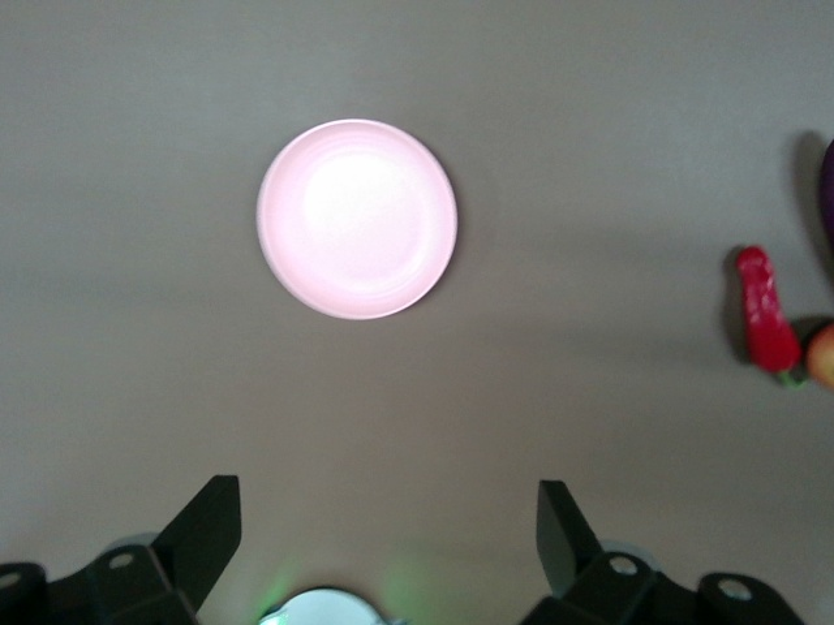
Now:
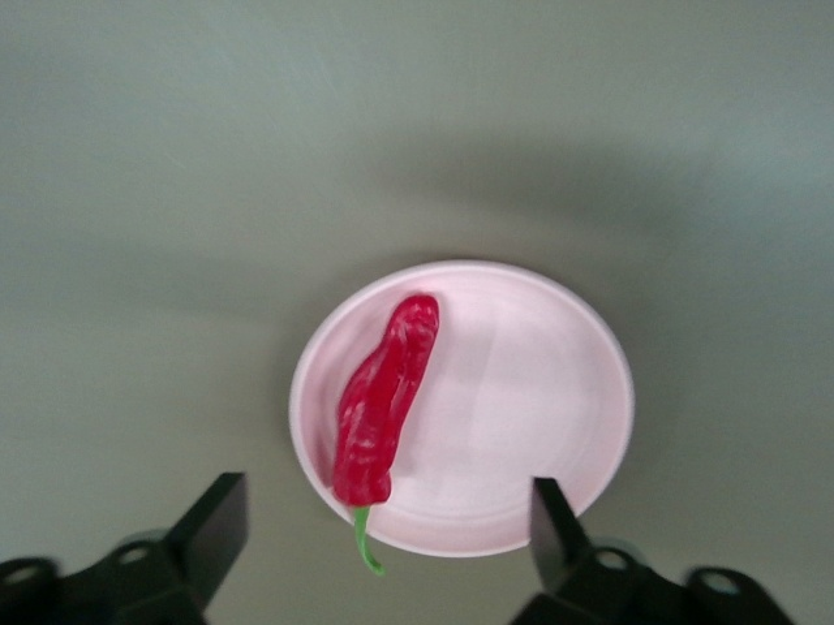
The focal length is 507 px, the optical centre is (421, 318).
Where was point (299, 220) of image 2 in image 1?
[257, 110]
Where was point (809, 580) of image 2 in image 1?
[608, 336]
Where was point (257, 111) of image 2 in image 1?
[230, 50]
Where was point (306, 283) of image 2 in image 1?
[264, 148]
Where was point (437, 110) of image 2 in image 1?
[325, 39]
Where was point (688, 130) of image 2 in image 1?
[464, 37]
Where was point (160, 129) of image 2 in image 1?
[181, 65]
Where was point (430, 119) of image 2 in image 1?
[322, 45]
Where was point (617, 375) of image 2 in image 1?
[441, 183]
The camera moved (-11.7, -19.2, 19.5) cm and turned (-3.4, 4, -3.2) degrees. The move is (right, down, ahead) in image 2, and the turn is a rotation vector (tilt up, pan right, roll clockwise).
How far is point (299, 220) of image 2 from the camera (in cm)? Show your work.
Same point in image 1: (257, 110)
Lens distortion: small
With the camera's turn undone = (257, 110) rotated by (3.4, -4, 3.2) degrees = (225, 58)
Parallax in y = 58 - 220 = -162 px
Pixels from centre = 58 - 318 = -260 px
Depth = (focal length * move down - pixels from centre * move ahead) / parallax = (507 * (-19.2) - (-260) * 19.5) / (-162) = (-9734.4 - (-5070)) / (-162) = -4664.4 / (-162) = 28.8 cm
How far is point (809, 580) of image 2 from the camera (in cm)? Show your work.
Same point in image 1: (608, 336)
Lens distortion: small
With the camera's turn undone = (608, 336) rotated by (3.4, -4, 3.2) degrees = (568, 315)
Parallax in y = 315 - 580 = -265 px
Pixels from centre = 315 - 318 = -3 px
Depth = (focal length * move down - pixels from centre * move ahead) / parallax = (507 * (-19.2) - (-3) * 19.5) / (-265) = (-9734.4 - (-58.5)) / (-265) = -9675.9 / (-265) = 36.5 cm
